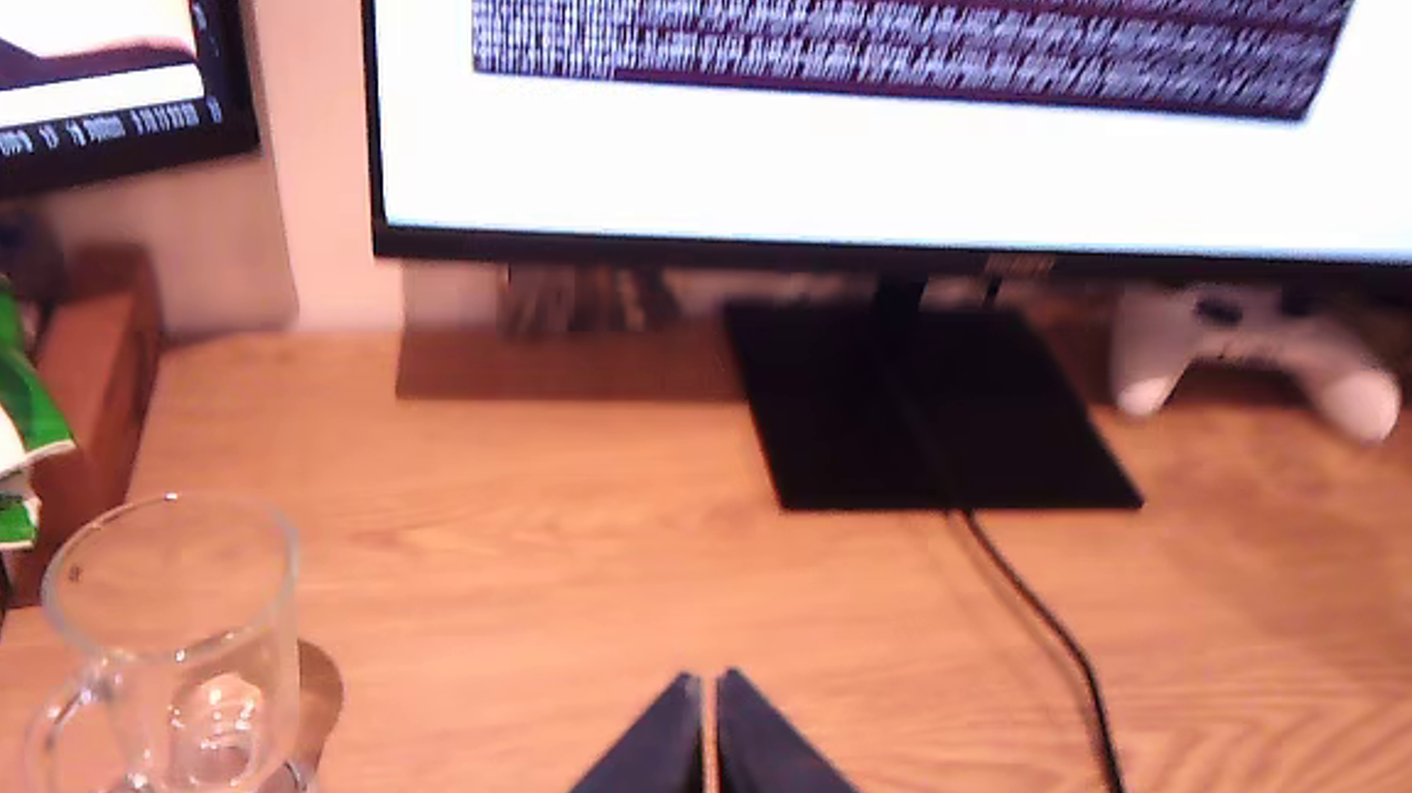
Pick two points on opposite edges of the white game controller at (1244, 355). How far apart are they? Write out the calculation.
True span: about 14.5 cm
Opposite edges: (1114, 342), (1385, 371)
Span in pixels = sqrt((1385 - 1114)^2 + (371 - 342)^2) = 273 px
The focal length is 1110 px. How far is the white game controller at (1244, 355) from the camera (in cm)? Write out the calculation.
Distance from the camera = focal length * true span / span in pixels = 1110 * 14.5 / 273 = 59.0 cm
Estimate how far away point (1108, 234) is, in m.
0.492
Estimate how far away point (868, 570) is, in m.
0.499
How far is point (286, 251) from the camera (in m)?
0.561
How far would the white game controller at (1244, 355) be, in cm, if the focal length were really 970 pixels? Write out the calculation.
Distance from the camera = focal length * true span / span in pixels = 970 * 14.5 / 273 = 51.5 cm
